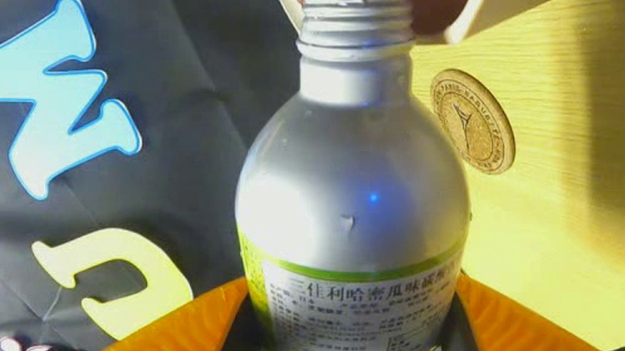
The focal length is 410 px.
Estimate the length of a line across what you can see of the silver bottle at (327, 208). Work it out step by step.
Real size ≈ 5.8 cm
Edge pixels: (236, 223), (466, 187)
Size in the image = √((466 - 236)² + (223 - 187)²) = 233 px
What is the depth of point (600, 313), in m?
0.317
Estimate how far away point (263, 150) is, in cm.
9.8
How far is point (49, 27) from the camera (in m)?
0.597
